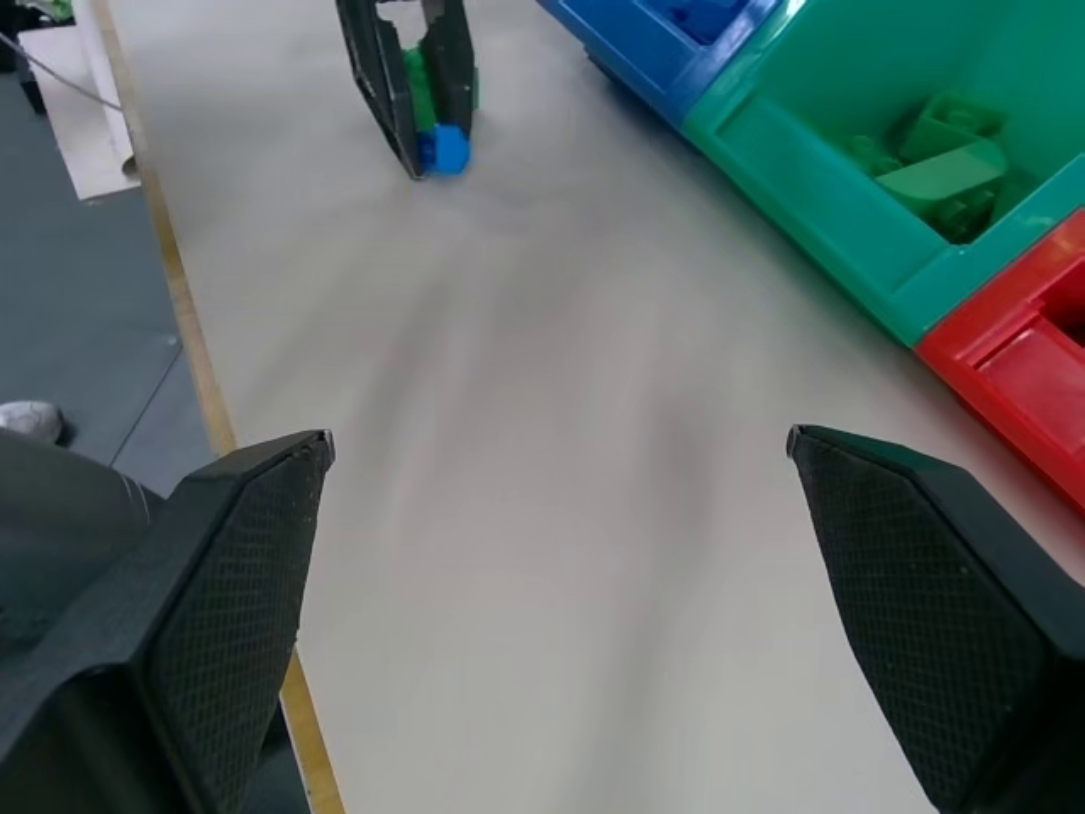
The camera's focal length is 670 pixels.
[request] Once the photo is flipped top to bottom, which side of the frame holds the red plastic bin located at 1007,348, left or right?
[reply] right
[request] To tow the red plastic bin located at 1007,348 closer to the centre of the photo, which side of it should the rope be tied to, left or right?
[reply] left
